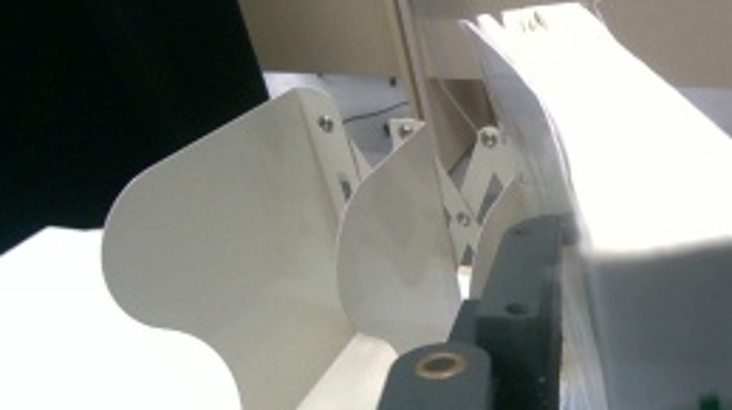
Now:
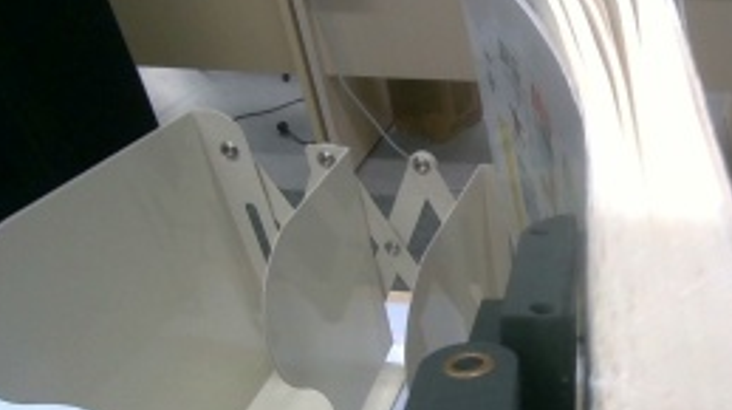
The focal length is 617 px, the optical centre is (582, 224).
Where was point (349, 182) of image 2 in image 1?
[425, 154]
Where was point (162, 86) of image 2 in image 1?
[285, 90]
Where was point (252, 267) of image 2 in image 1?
[343, 234]
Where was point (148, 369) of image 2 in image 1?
[252, 314]
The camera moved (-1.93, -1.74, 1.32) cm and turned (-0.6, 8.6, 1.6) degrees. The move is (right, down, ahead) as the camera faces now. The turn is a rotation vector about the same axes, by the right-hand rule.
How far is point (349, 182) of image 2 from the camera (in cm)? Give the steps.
In image 1: (425, 154)
Lens distortion: small
Without the rotation = (425, 154) rotated by (0.6, -8.6, -1.6) degrees = (319, 150)
Disparity in y = 150 - 182 = -32 px
Pixels from centre = 150 - 224 = -74 px
Depth = (focal length * move down - pixels from centre * move ahead) / disparity = (617 * (-1.74) - (-74) * 1.32) / (-32) = (-1073.58 - (-97.68)) / (-32) = -975.9 / (-32) = 30.5 cm
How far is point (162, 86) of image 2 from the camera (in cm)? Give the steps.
In image 1: (285, 90)
Lens distortion: small
Without the rotation = (285, 90) rotated by (0.6, -8.6, -1.6) degrees = (156, 81)
Disparity in x = 156 - 162 = -6 px, too small to triangulate
Estimated depth ~ 230.1 cm
